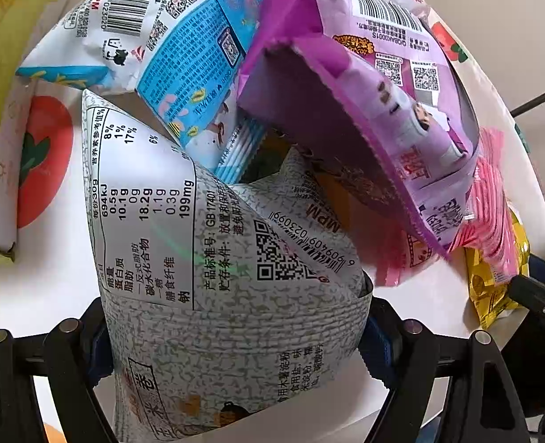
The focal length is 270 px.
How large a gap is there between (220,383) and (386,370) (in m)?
0.05

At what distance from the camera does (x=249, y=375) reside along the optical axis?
0.218 feet

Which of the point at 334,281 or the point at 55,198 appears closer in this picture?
the point at 334,281

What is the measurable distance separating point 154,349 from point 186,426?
0.03m

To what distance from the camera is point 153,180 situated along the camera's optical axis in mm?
64

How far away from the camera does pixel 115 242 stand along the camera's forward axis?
2.46 inches

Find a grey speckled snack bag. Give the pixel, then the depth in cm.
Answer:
[198, 264], 6.4 cm

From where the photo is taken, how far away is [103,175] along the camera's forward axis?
0.06 m

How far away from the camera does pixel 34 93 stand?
115mm

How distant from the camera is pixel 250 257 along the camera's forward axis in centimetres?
6.7

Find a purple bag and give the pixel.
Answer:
(371,96)

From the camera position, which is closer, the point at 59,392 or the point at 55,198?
the point at 59,392

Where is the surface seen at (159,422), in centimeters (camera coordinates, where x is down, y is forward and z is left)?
(6.8, 6.7, 3.4)

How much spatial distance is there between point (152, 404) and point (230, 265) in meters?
0.05

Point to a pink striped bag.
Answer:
(486, 211)

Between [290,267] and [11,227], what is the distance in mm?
141

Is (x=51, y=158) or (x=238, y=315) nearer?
(x=238, y=315)

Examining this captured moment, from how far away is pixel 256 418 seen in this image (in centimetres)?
11.8

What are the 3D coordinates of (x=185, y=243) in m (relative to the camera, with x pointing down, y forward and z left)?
(0.005, 0.064, 0.021)

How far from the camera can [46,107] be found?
0.12 m
